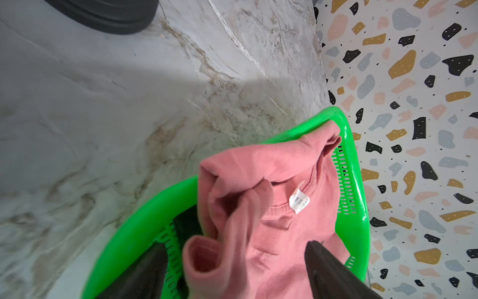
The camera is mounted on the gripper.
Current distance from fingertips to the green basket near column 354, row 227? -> Something like 12.4 inches.
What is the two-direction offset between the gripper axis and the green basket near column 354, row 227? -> Shift 8.6 inches to the right and 6.5 inches down.
